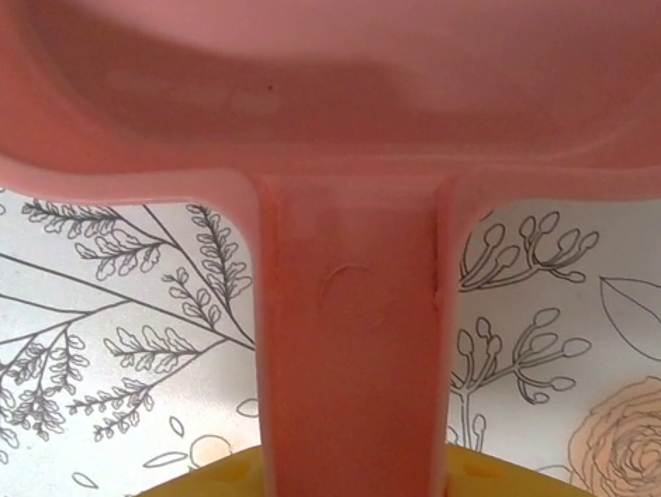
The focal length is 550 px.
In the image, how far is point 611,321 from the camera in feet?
0.367

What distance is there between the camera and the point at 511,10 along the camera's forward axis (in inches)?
3.78

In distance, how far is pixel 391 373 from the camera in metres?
0.070

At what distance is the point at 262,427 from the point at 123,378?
2.05 inches

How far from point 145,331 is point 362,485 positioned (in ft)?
0.190

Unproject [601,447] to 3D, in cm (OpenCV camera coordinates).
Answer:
(6.0, 4.4, 11.8)

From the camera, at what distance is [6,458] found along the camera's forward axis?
115mm

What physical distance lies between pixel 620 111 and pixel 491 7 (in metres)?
0.030

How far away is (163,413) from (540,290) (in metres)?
0.082

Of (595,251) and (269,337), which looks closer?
(269,337)

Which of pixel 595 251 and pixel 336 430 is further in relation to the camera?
pixel 595 251

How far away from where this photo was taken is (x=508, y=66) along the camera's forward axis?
9.8 centimetres

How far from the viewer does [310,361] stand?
0.071 m

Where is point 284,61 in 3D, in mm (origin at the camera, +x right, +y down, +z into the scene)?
(-8, -34, 100)

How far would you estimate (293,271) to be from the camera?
70mm

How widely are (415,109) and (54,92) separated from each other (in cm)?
6.4

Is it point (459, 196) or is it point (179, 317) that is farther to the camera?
point (179, 317)

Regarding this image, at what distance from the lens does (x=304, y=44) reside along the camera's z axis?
0.099 meters

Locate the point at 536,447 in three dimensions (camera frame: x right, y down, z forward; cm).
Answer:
(4.5, 4.3, 11.7)

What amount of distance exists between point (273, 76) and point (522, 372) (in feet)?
0.254

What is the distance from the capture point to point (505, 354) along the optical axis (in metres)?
0.113
